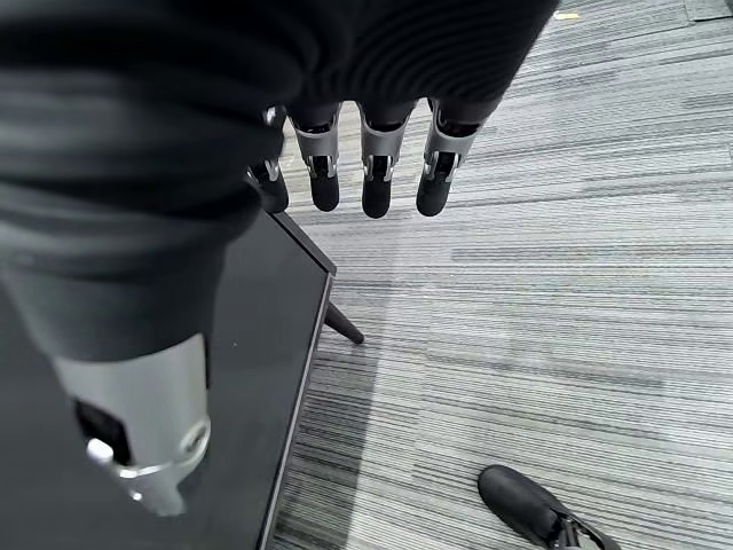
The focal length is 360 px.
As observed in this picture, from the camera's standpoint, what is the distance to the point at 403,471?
1.890 ft

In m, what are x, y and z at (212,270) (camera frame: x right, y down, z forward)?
(-0.026, -0.004, 0.069)

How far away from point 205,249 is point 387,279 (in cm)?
68.3

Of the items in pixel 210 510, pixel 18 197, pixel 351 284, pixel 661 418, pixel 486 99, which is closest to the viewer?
pixel 18 197

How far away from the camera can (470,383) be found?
0.586 metres

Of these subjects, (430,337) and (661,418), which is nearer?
(661,418)

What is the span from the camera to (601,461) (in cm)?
47.8

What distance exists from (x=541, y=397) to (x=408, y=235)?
39.0 centimetres

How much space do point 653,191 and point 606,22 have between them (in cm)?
45.9

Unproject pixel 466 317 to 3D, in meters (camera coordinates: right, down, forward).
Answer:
(0.204, 0.045, 0.633)

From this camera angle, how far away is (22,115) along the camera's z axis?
4.4cm

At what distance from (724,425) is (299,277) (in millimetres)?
554

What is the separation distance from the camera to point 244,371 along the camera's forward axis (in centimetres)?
35.1

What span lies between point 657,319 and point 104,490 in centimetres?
66.6

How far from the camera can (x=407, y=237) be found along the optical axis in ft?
2.498

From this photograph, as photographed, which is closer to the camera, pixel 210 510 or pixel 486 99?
pixel 486 99

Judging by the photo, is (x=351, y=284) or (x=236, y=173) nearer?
(x=236, y=173)

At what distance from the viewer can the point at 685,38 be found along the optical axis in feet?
2.228

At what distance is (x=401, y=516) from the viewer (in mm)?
553

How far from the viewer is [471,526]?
0.512 meters

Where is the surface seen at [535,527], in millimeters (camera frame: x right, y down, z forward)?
(230, 292, 451)

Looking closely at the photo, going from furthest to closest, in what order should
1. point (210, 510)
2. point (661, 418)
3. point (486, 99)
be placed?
1. point (661, 418)
2. point (210, 510)
3. point (486, 99)

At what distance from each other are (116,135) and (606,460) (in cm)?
61.3
